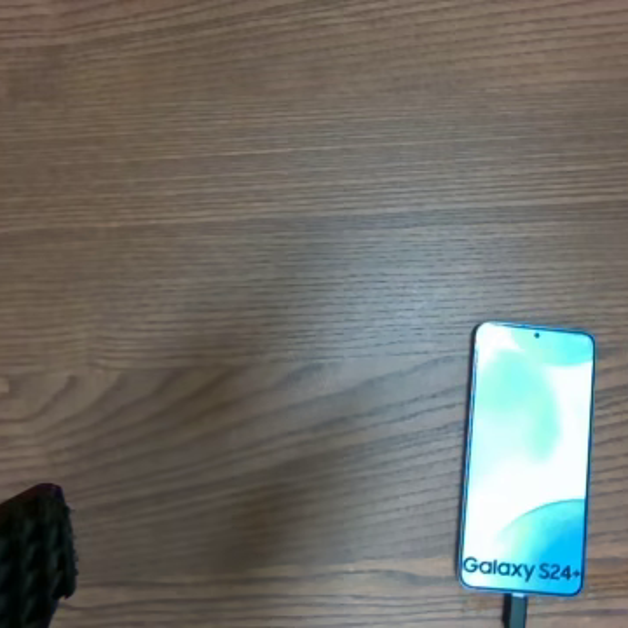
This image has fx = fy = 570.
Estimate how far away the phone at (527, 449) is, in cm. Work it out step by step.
Physical size: about 15.8 cm
Edge pixels: (519, 594), (535, 327)
Size in the image = sqrt((535 - 519)^2 + (594 - 327)^2) = 267 px
Distance = focal length * physical size / size in the image = 570 * 15.8 / 267 = 33.7 cm
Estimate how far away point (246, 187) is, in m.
0.36
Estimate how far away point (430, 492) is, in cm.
34.4
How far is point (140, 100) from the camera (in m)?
0.36
